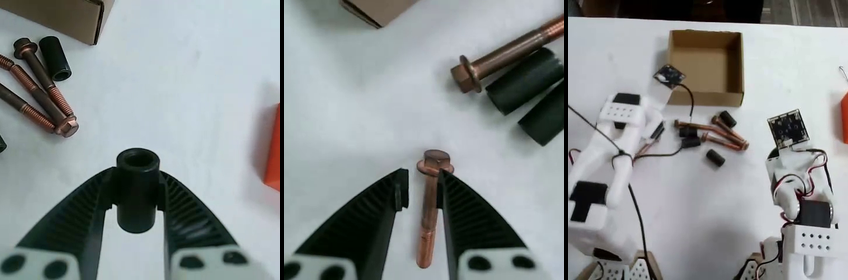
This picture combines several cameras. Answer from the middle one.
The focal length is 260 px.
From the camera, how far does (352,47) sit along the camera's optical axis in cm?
14.9

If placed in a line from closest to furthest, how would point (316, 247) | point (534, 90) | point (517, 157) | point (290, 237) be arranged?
1. point (316, 247)
2. point (534, 90)
3. point (517, 157)
4. point (290, 237)

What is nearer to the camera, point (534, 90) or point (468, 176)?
point (534, 90)

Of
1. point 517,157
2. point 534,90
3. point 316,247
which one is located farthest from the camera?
point 517,157

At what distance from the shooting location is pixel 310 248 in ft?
0.267

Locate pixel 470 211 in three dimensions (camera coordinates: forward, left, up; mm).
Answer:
(102, -18, -28)

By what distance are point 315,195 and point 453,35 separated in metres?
0.128

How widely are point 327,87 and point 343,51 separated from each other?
2.3cm

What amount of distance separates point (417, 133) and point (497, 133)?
46 mm

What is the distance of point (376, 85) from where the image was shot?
0.497ft

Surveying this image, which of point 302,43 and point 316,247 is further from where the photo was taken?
point 302,43

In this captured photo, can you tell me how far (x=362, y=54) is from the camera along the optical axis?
0.149 meters

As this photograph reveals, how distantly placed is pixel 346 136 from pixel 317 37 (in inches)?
2.31

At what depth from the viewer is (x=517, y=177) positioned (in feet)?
0.501

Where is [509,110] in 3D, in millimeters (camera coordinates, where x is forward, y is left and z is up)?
(131, -42, 15)

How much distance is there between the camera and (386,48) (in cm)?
14.7

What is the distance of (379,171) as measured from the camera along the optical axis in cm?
16.1

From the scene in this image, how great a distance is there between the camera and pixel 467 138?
0.496 ft

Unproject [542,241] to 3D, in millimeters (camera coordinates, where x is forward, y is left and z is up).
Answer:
(159, -71, -61)

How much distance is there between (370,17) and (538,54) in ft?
0.271

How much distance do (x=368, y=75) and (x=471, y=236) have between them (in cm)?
10.5

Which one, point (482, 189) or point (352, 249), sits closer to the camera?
point (352, 249)

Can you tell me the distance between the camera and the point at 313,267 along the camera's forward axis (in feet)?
0.233
